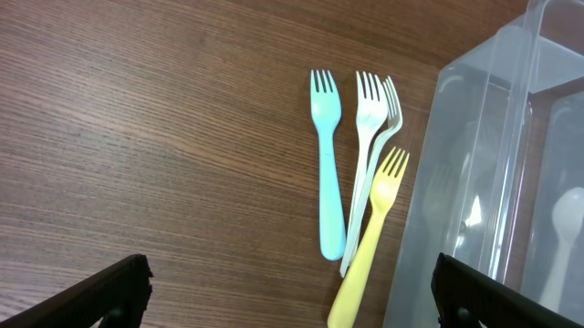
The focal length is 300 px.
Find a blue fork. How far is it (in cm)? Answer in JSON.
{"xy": [325, 100], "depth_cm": 24.3}
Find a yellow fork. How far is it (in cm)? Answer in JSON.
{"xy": [390, 171], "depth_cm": 25.8}
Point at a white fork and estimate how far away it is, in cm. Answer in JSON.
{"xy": [394, 108], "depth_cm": 25.1}
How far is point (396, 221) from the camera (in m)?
0.260
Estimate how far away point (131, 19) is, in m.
0.225
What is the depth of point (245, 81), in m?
0.240
